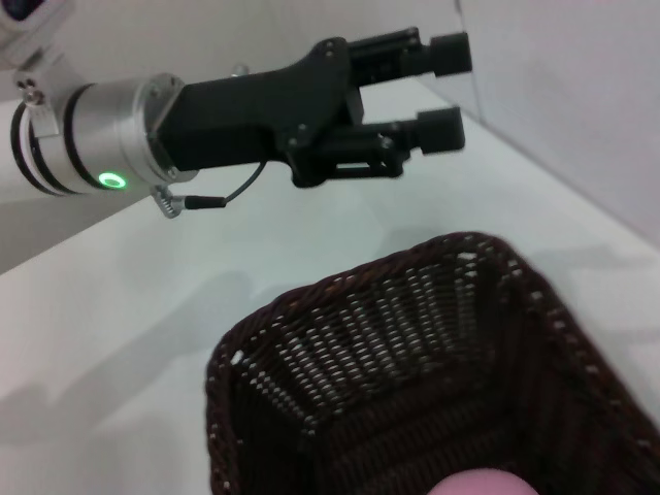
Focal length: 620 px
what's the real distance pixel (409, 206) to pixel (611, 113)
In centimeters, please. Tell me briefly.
The distance from pixel (409, 206) to pixel (611, 113) is 25.0 centimeters.

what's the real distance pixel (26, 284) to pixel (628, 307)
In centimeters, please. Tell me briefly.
The distance from pixel (26, 284) to pixel (628, 307) is 76.6 centimeters.

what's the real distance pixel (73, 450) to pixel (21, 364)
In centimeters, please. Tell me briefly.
The distance from pixel (73, 450) to pixel (21, 364) is 17.5 centimeters.

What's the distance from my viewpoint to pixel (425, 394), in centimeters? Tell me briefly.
Measured from the camera, pixel (425, 394) is 58.4 centimeters away.

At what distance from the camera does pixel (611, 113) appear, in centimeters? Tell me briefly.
Pixel (611, 113) is at a depth of 57.9 centimeters.

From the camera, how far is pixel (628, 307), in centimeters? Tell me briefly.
The depth of pixel (628, 307) is 57.4 centimeters.

